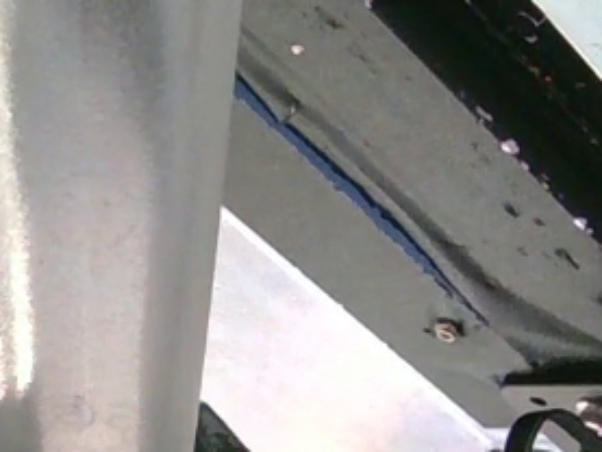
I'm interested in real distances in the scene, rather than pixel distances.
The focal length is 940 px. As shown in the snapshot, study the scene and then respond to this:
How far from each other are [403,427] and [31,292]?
38.1 cm

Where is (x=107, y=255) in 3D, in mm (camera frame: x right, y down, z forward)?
(-19, 3, 90)

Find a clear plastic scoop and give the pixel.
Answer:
(94, 144)

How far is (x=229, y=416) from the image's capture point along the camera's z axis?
22.38 inches

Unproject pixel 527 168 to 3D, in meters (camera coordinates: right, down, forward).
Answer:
(0.058, -0.015, 0.270)

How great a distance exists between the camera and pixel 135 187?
0.280ft

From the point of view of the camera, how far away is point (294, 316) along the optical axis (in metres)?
0.405

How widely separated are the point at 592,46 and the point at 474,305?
0.125 meters

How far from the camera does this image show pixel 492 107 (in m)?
0.260

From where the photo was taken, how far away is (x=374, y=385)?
42.9 cm

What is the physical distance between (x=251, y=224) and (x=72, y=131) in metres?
0.271

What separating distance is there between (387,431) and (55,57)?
41.5 centimetres

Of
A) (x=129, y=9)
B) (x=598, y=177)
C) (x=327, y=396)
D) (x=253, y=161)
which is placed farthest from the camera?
(x=327, y=396)

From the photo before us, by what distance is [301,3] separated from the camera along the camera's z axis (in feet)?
0.826

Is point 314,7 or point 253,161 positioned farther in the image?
point 253,161

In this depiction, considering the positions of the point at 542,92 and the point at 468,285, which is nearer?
the point at 542,92

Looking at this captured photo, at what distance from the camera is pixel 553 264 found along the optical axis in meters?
0.301

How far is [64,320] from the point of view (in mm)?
94
